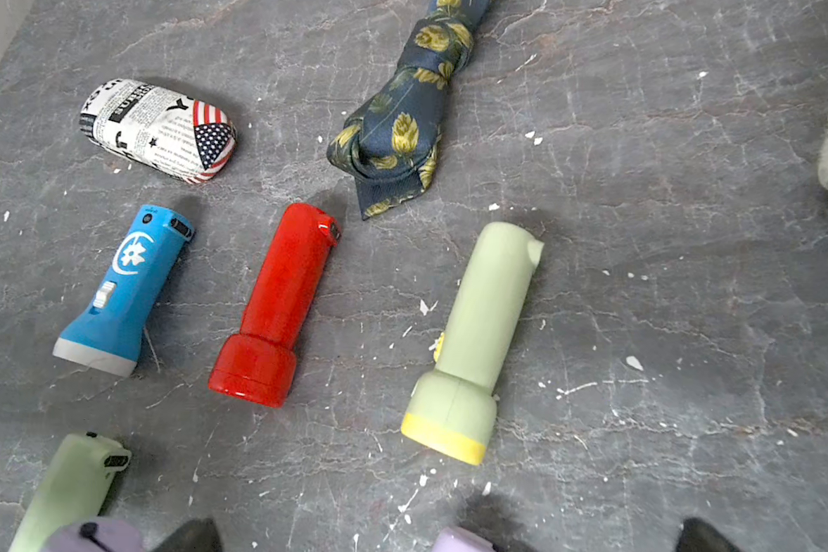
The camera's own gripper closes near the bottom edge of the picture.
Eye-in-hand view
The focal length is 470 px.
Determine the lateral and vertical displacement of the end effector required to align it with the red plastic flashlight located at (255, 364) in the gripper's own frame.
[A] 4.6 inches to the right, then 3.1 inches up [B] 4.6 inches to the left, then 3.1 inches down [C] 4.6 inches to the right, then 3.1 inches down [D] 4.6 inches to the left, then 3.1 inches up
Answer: B
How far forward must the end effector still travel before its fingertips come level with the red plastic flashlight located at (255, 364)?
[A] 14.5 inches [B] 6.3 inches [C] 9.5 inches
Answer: B
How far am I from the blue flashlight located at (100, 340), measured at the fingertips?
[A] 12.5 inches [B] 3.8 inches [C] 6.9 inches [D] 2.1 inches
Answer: A
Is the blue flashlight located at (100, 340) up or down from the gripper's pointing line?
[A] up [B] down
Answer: B
